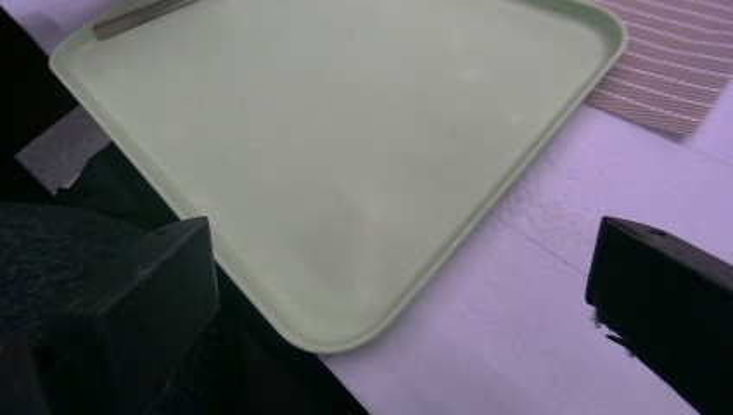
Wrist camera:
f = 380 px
Relative to the camera, point 675,260 sits at a depth of 7.0 centimeters.
The depth of point 242,146 is 24.4 centimeters.
Seen from the camera, point 448,184 lies at a depth of 20.4 centimeters.
The distance between the camera and point 414,92 comes out to 24.1 centimeters.
Of point 26,305 and point 220,166, the one sitting further away is point 220,166.
The z-distance from the camera to point 19,182 is 40.7 centimeters.
Point 414,92 lies at a distance from point 220,166 of about 13.2 centimeters.
